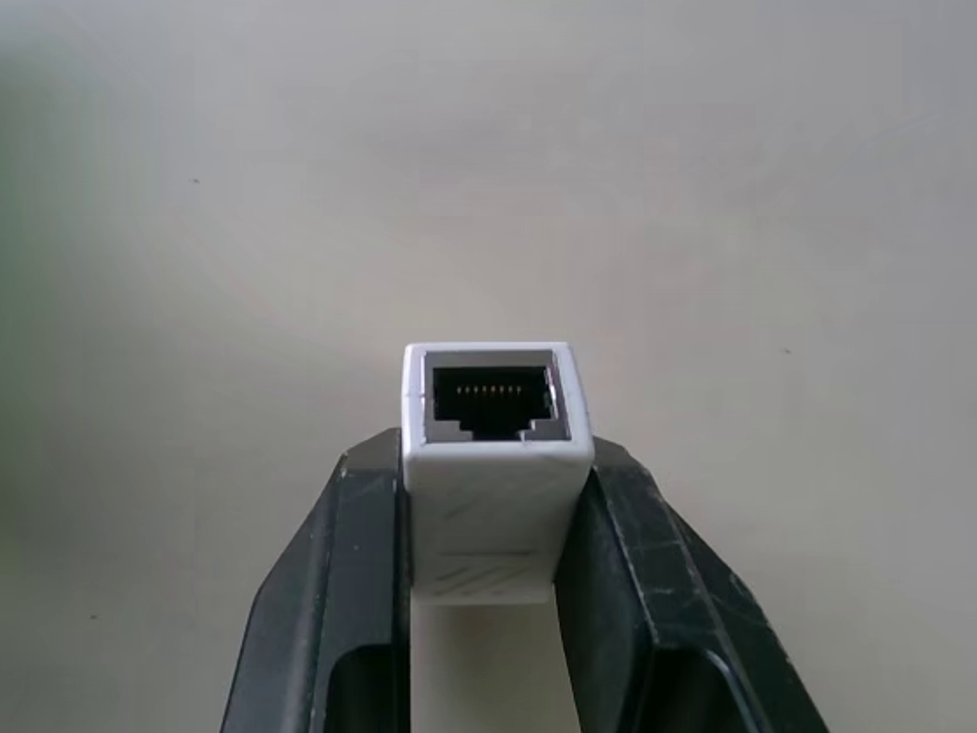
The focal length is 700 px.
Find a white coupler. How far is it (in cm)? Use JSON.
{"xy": [493, 462], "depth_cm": 7.5}
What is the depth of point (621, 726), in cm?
6.5
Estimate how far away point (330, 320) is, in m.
0.120
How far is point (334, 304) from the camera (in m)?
0.122
